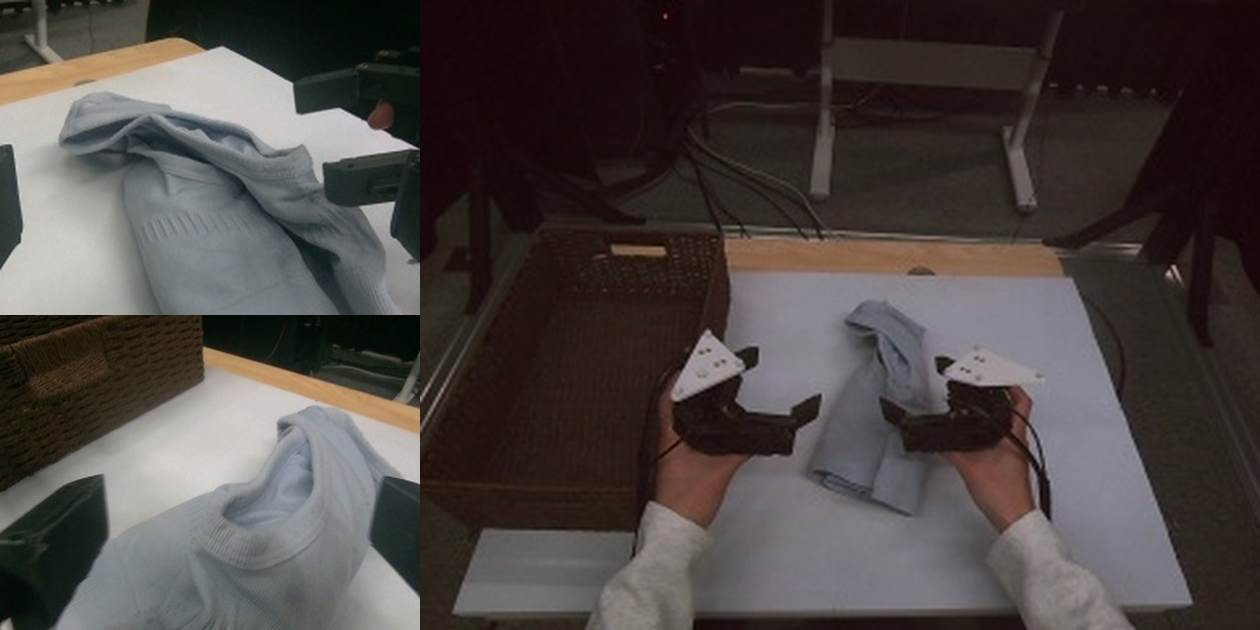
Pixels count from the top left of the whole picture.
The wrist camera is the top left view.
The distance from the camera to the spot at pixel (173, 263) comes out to 23.2 cm.
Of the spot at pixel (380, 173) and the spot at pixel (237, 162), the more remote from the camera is the spot at pixel (237, 162).
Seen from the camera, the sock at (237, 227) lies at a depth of 24.9 cm.
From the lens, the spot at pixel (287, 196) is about 23.0 cm away.
